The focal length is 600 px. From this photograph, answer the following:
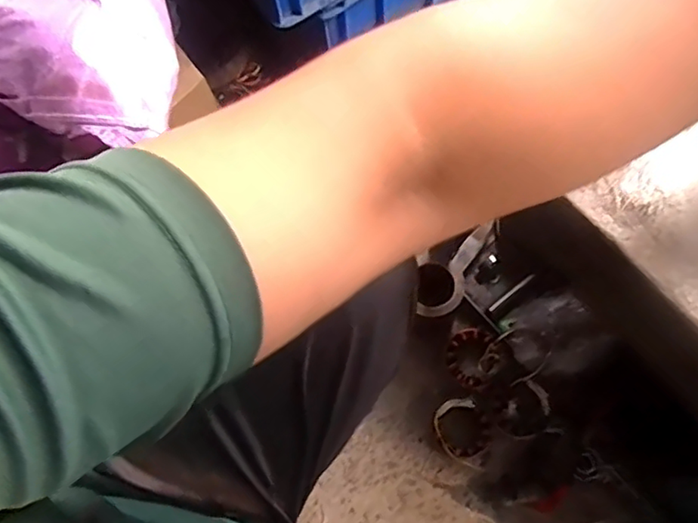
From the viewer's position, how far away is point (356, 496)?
836 mm

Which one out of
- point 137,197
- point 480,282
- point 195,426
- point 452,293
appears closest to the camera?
point 137,197

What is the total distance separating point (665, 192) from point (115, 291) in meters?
0.460

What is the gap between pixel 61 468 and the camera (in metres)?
0.191

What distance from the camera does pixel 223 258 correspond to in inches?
7.88

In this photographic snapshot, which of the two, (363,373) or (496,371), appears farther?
(496,371)

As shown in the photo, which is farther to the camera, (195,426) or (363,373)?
(363,373)

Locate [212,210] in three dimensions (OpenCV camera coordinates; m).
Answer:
(-0.045, -0.017, 0.202)

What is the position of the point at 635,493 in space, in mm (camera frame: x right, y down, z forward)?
(401, 326, 810)

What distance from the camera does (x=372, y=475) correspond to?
843 millimetres

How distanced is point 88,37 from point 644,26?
1.337 feet

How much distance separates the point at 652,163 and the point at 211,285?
439 millimetres

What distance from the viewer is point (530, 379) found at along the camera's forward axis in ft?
2.697

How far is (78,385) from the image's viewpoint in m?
0.183

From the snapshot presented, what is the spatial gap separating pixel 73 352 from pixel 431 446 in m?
0.738

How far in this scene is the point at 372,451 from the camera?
2.799 feet

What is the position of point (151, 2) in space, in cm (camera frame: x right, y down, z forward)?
(-16.0, -21.1, 50.4)

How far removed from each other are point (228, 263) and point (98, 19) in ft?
1.231

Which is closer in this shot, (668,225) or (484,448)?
(668,225)

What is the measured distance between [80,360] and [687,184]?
49.0 cm

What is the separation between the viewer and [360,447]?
2.808 ft

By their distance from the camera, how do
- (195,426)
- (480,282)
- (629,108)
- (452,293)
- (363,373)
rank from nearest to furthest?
1. (629,108)
2. (195,426)
3. (363,373)
4. (452,293)
5. (480,282)

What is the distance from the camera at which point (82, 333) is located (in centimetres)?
18.1
